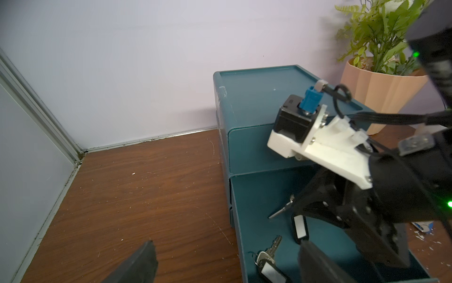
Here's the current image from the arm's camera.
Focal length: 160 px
Looking at the image, is the black-tagged key at pixel (270,273) situated on the gripper's left or right?
Answer:
right
The black-tagged key at pixel (270,273): still ahead of the fingertips after they advance 12cm in the direction they face?
Answer:
nope
Where is the black-tagged key at pixel (270,273) vertically relative to where my hand is pointing, in the wrist camera image? Give it in cm. Number only. Count down as positive.
Answer:
13.9
